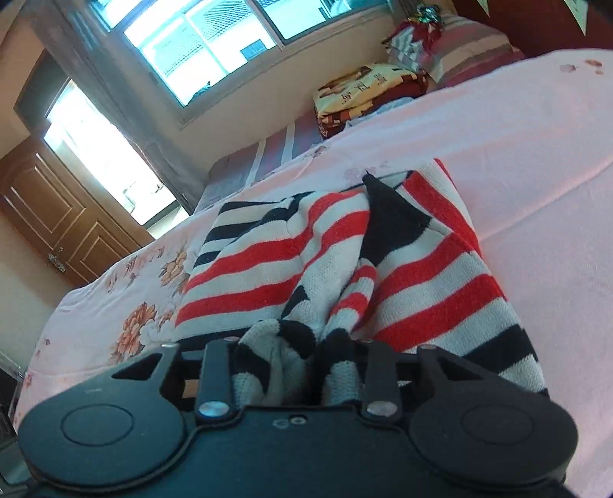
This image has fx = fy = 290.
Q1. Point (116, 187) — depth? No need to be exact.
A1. 3.3 meters

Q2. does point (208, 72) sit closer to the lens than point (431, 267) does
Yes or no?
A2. No

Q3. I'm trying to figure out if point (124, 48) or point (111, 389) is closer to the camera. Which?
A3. Point (111, 389)

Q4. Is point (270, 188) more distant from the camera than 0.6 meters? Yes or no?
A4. No

